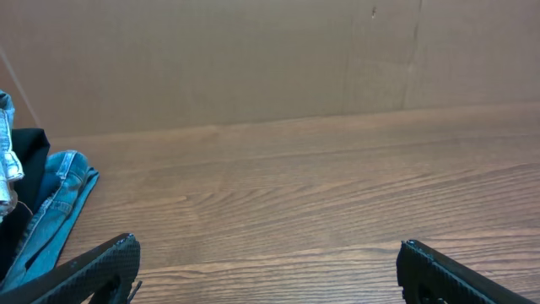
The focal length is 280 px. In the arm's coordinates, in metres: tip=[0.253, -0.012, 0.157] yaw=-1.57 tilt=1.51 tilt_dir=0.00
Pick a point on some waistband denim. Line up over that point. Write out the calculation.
Waistband denim: at (51, 224)
Where the gripper would land: below the image
Offset right in the image: about -0.263 m
Offset up in the image: about 0.173 m
Image right, in the arm's axes = (cos(yaw), sin(yaw)) = (cos(-1.57), sin(-1.57)) = (0.001, -1.000)
Image up, in the arm's axes = (-sin(yaw), cos(yaw)) = (1.000, 0.001)
Move = offset right * image right + offset up * image up = -0.263 * (0.001, -1.000) + 0.173 * (1.000, 0.001) = (0.173, 0.263) m
New position = tip + move = (0.253, -0.012) + (0.173, 0.263) = (0.426, 0.251) m
Distance to move = sqrt(0.173^2 + 0.263^2) = 0.315 m
Lined up before the move (within 0.02 m)? 0.315 >= 0.02, so no
